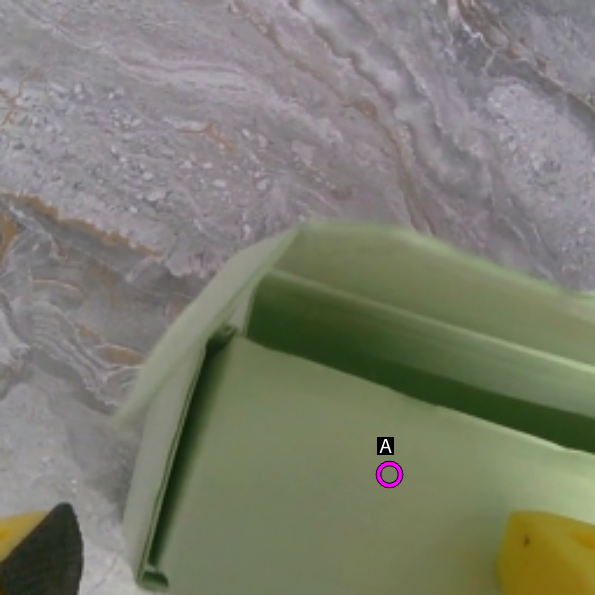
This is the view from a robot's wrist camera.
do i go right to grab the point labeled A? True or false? True.
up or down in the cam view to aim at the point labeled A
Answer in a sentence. Going by the hand-eye camera, the hand must shift toward the point labeled A up.
